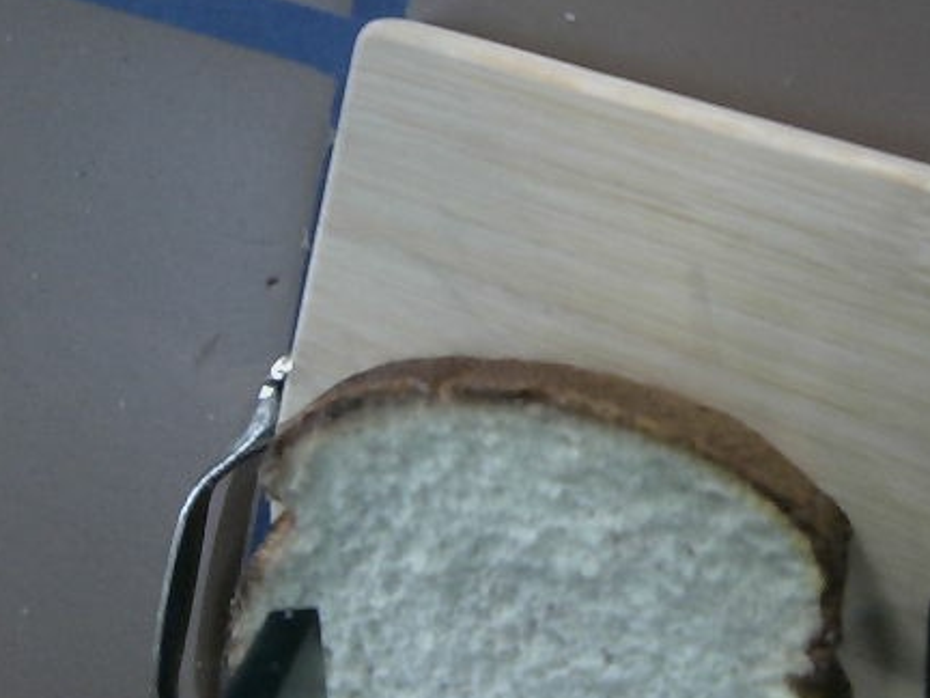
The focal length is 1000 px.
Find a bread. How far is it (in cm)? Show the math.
Position in the image: (562, 610)
Edge pixels: (246, 568), (849, 568)
Size in the image = 849 - 246 = 603 px
Real size: about 9.6 cm
Depth = focal length * real size / size in the image = 1000 * 9.6 / 603 = 15.9 cm
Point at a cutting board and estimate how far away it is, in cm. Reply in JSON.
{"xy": [713, 244], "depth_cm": 14.7}
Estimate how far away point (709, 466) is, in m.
0.140
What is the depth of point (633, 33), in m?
0.157
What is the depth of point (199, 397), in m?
0.195
